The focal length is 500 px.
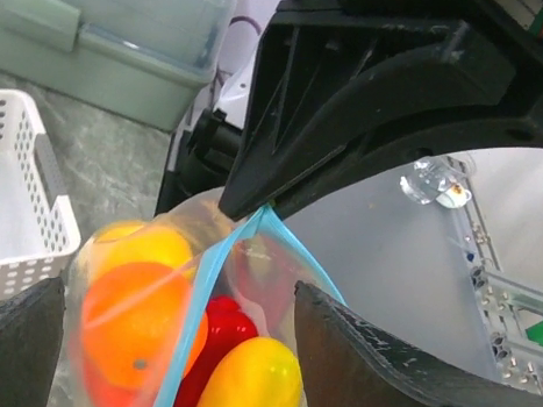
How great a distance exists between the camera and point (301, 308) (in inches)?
5.44

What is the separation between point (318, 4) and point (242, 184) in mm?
71

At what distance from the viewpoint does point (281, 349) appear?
27.0 cm

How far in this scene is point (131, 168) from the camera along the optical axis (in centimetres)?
62.6

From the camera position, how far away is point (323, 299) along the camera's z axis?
0.126 m

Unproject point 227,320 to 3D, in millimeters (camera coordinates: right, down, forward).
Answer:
(-25, 64, 273)

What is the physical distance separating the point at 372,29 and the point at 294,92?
46 mm

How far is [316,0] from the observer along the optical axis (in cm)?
17.5

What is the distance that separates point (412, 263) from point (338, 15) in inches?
26.07

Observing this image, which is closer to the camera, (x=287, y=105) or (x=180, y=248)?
(x=287, y=105)

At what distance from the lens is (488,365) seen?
0.717 meters

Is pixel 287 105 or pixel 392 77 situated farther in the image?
pixel 287 105

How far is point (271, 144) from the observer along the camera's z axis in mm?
197

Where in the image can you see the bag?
(201, 392)

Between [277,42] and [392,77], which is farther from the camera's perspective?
[277,42]

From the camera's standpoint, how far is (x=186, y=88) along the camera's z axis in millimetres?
633

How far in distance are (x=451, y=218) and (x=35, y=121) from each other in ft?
2.313

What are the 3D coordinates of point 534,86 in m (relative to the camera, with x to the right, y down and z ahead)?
(0.065, -0.029, 0.139)
